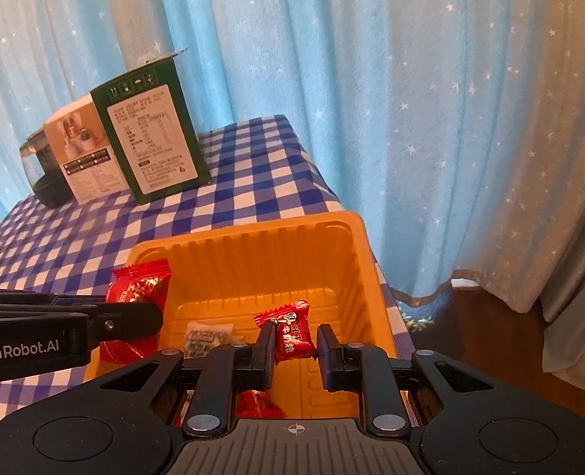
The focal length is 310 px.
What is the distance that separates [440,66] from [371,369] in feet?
2.251

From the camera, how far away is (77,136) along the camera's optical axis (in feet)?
1.454

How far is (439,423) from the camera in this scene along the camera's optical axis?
5.1cm

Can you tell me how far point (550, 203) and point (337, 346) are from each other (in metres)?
0.977

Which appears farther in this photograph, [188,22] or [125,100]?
[188,22]

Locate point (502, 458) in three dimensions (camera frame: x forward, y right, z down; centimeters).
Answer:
(3.7, 3.8, 3.9)

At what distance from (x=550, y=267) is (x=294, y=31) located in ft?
3.349

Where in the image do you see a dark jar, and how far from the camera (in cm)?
[43,174], 52.9 cm

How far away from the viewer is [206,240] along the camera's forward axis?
0.270m

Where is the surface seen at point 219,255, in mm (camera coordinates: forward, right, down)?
(275, -65, 16)

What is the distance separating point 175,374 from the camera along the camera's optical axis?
0.077m

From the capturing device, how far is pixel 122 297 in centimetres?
15.5

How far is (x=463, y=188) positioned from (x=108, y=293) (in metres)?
0.852

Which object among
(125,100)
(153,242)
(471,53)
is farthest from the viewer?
(471,53)

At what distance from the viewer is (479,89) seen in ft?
1.912

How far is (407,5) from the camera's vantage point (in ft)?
1.580

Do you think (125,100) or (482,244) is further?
(482,244)

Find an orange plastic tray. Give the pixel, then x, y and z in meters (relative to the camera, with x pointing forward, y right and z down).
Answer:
(356,259), at (0.226, 0.046, 0.016)

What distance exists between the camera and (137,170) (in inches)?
16.80
